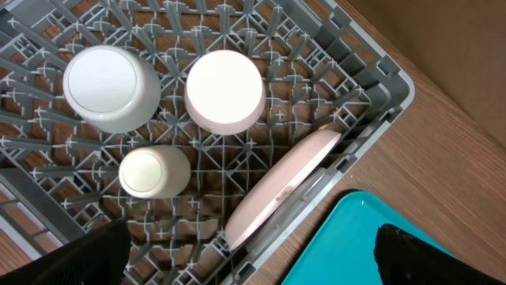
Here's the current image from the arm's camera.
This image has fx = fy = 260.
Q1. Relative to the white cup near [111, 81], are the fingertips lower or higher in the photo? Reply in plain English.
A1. In the photo, the fingertips appear lower than the white cup near [111, 81].

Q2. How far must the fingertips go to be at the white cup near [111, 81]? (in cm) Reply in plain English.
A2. Distance is 30.0 cm.

